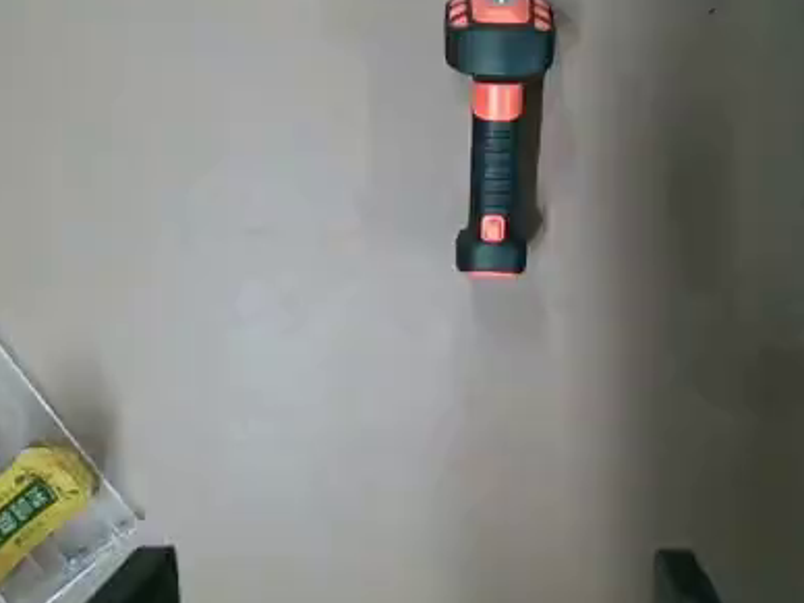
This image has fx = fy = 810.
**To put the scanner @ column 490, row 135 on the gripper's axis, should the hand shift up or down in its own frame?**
You'd move up.

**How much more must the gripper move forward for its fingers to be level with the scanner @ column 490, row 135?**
That'd be 37.5 centimeters.

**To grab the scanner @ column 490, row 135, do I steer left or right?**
Right, judging by the image.

